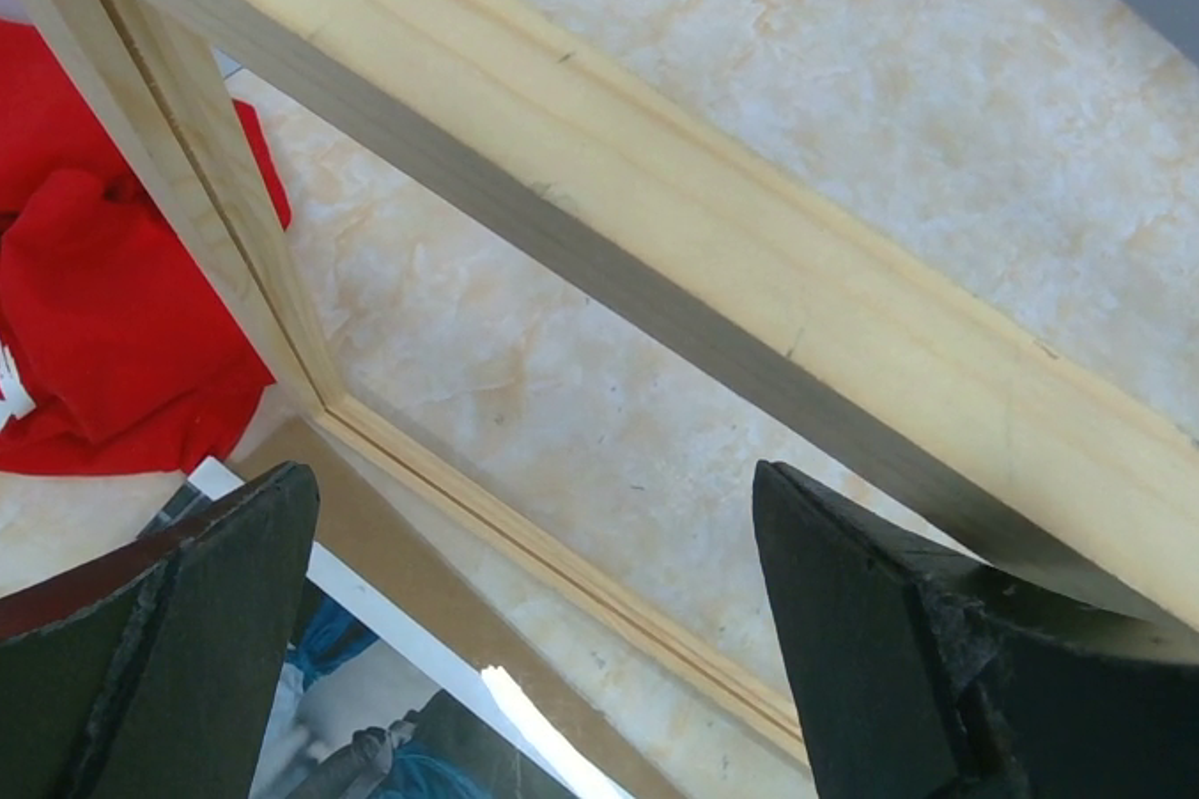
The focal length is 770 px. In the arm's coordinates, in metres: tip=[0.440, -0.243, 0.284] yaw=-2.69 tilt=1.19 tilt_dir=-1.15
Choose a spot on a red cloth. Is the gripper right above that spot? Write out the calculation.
Red cloth: at (20, 254)
Where the gripper would land: (487, 571)
Offset right in the picture: about -0.199 m
Offset up in the picture: about 0.117 m
Picture right, in the arm's axes = (cos(yaw), sin(yaw)) = (cos(-2.69), sin(-2.69)) = (-0.900, -0.436)
Picture up, in the arm's axes = (-sin(yaw), cos(yaw)) = (0.436, -0.900)
Move = offset right * picture right + offset up * picture up = -0.199 * (-0.900, -0.436) + 0.117 * (0.436, -0.900) = (0.230, -0.019) m
Goal = tip + move = (0.440, -0.243) + (0.230, -0.019) = (0.670, -0.262) m
Distance to move = sqrt(0.230^2 + (-0.019)^2) = 0.231 m
Lined up (within 0.02 m)? 0.231 >= 0.02, so no
